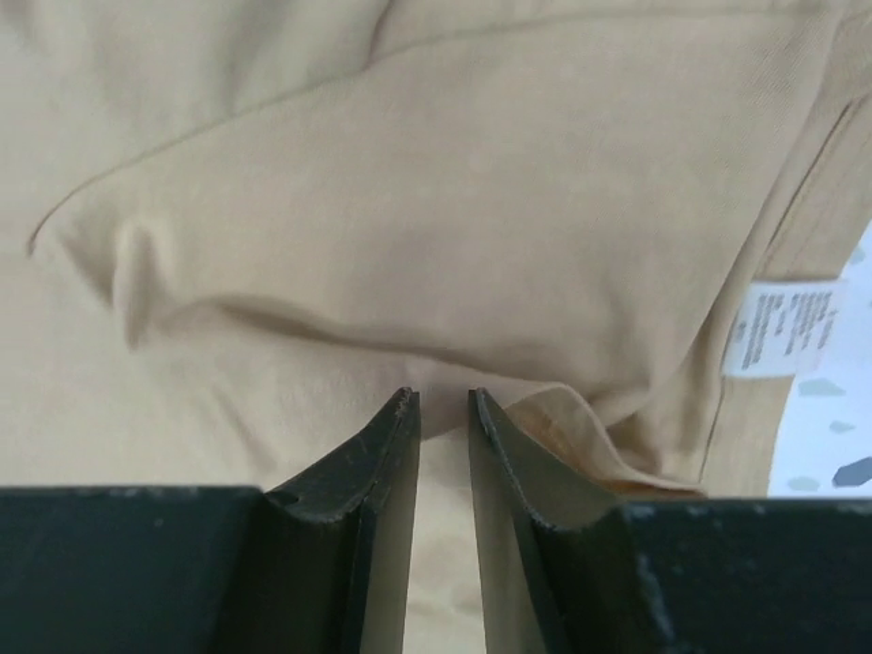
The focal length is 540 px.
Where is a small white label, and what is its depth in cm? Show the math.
Pixel: (785, 320)
Endpoints: (732, 329), (833, 329)
Apparent size = 833 - 732 = 101 px
True size ~ 3.1 cm
Depth = focal length * true size / apparent size = 540 * 3.1 / 101 = 16.6 cm
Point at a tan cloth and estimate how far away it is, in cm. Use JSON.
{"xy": [316, 205], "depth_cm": 15.6}
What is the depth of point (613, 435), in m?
0.186
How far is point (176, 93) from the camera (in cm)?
14.2
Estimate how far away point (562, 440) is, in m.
0.181
